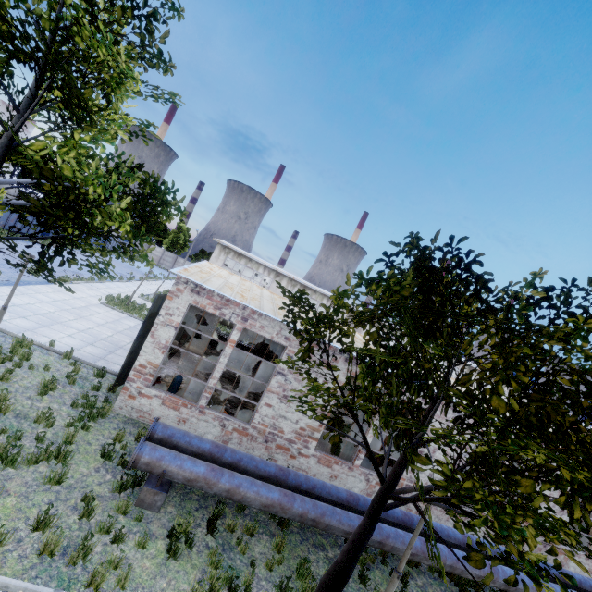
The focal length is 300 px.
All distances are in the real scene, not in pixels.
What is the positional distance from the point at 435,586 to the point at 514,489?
7.96 metres

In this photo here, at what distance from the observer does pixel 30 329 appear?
12.4 meters

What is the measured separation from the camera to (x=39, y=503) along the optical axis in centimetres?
594

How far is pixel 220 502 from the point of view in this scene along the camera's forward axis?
7.57 m

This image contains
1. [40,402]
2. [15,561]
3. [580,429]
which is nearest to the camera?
[580,429]

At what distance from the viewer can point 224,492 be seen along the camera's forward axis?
23.4 ft

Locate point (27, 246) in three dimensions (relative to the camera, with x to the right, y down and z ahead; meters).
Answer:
(-5.61, -1.03, 6.18)

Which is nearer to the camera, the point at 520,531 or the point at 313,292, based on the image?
the point at 520,531

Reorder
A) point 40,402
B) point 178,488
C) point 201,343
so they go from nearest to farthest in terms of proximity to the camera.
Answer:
point 178,488 < point 40,402 < point 201,343

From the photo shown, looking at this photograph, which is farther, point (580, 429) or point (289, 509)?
point (289, 509)

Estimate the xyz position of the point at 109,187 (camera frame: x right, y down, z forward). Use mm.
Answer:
(-4300, -2507, 6828)

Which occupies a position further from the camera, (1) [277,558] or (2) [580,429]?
(1) [277,558]

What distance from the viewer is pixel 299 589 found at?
6594 millimetres

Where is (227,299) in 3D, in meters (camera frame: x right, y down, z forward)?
(-2.36, 0.11, 10.15)

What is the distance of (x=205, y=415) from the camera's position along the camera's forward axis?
10273 millimetres

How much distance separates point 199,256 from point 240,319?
58006 millimetres

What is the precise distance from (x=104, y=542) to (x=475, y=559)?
6594mm

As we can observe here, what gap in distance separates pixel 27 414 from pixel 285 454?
7.87m

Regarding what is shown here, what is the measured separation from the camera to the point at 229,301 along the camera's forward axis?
10.2 m

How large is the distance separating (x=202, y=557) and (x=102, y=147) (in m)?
8.45

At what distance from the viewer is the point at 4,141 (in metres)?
5.47

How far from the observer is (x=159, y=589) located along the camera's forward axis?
546cm

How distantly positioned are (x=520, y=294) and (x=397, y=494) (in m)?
4.49
